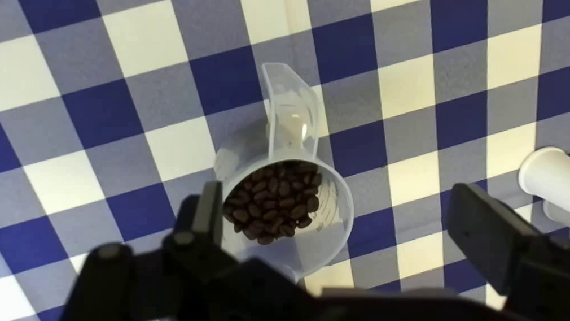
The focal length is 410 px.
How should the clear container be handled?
Grip it by its handle and keep it upright so that nothing spills out.
Of the point at (92, 112) and the point at (553, 183), which lies nearer to the camera?
The point at (92, 112)
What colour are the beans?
Dark brown
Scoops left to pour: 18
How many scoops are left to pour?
18 scoops
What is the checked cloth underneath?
The checked cloth is under the clear plastic container and the white object at the right edge.
What is the direct line distance between the point at (349, 228) and the spot at pixel (326, 242) (cm)?
2.6 centimetres
